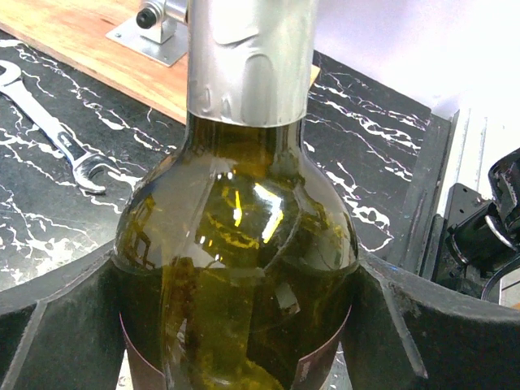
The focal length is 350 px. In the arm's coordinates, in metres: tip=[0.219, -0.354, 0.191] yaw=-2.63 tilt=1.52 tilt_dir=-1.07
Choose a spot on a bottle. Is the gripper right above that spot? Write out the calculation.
Bottle: at (236, 245)
Going straight down, the gripper lands at: (233, 240)
Gap right in the image ≈ -0.012 m
Gap up in the image ≈ -0.035 m
Image right, in the arm's axes = (cos(yaw), sin(yaw)) = (cos(-2.63), sin(-2.63)) = (-0.872, -0.490)
Image up, in the arm's axes = (-sin(yaw), cos(yaw)) = (0.490, -0.872)
Move = gap right · image right + gap up · image up = -0.012 · (-0.872, -0.490) + (-0.035) · (0.490, -0.872) = (-0.007, 0.036) m
Target = tip + move = (0.219, -0.354) + (-0.007, 0.036) = (0.212, -0.318) m
Length of the move = √((-0.007)² + 0.036²) = 0.037 m
Lined up (within 0.02 m)? 0.037 ≥ 0.02, so no
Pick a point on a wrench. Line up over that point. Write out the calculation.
Wrench: at (88, 162)
Going straight down, the gripper lands at: (233, 240)
Gap right in the image ≈ -0.120 m
Gap up in the image ≈ 0.171 m
Image right, in the arm's axes = (cos(yaw), sin(yaw)) = (cos(-2.63), sin(-2.63)) = (-0.872, -0.490)
Image up, in the arm's axes = (-sin(yaw), cos(yaw)) = (0.490, -0.872)
Move = gap right · image right + gap up · image up = -0.120 · (-0.872, -0.490) + 0.171 · (0.490, -0.872) = (0.188, -0.090) m
Target = tip + move = (0.219, -0.354) + (0.188, -0.090) = (0.407, -0.444) m
Length of the move = √(0.188² + (-0.090)²) = 0.208 m
Lined up to begin with (within 0.02 m)? 0.208 ≥ 0.02, so no
